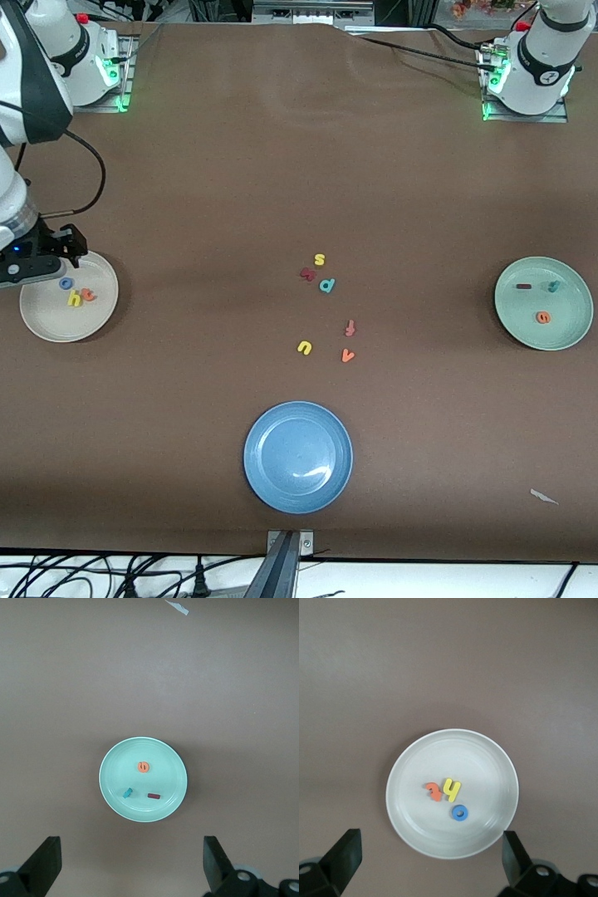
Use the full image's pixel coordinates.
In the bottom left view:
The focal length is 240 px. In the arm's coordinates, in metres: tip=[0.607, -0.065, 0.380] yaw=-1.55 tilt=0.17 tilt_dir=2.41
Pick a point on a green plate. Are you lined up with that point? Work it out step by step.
Green plate: pixel (167, 764)
Spot straight below the gripper: (163, 743)
Gap right in the image ~ 0.008 m
Gap up in the image ~ -0.051 m
Image right, in the arm's axes = (cos(yaw), sin(yaw)) = (cos(-1.55), sin(-1.55)) = (0.021, -1.000)
Image up, in the arm's axes = (-sin(yaw), cos(yaw)) = (1.000, 0.021)
Move = gap right * image right + gap up * image up = 0.008 * (0.021, -1.000) + (-0.051) * (1.000, 0.021) = (-0.051, -0.009) m
Target = tip + move = (0.607, -0.065) + (-0.051, -0.009) = (0.556, -0.074) m
Distance to move = sqrt((-0.051)**2 + (-0.009)**2) = 0.052 m
Lined up (within 0.02 m)? 0.052 >= 0.02, so no
